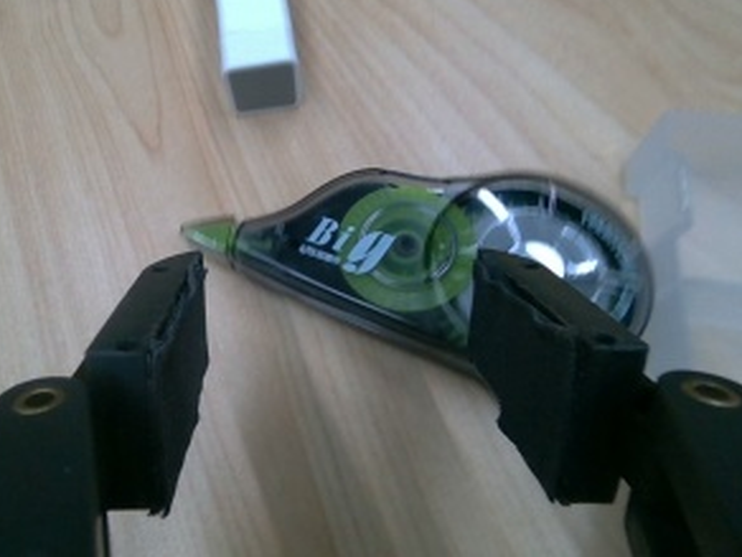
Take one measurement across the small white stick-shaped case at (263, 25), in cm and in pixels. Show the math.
Real size ~ 1.9 cm
Edge pixels: (220, 30), (291, 23)
Size in pixels = sqrt((291 - 220)**2 + (30 - 23)**2) = 71 px
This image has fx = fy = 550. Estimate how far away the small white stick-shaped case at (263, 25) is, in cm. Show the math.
Depth = focal length * real size / size in pixels = 550 * 1.9 / 71 = 14.7 cm
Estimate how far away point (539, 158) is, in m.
0.145
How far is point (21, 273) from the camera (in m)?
0.141
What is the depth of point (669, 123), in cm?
13.6
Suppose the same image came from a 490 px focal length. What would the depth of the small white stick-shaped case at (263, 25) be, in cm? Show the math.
Depth = focal length * real size / size in pixels = 490 * 1.9 / 71 = 13.1 cm
